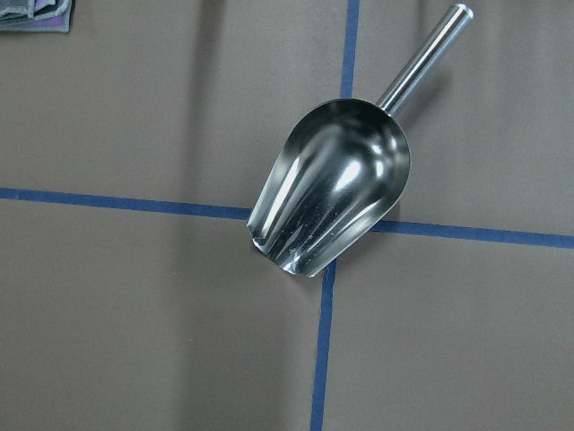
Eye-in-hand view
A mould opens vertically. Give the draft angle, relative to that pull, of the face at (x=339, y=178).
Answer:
Around 80°
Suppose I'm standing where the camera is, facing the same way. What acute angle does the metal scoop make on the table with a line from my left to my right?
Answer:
Around 45°
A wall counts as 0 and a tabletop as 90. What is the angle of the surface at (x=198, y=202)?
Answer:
Around 90°
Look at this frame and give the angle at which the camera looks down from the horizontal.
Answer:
Around 83°
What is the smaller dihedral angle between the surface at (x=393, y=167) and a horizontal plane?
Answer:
Around 35°
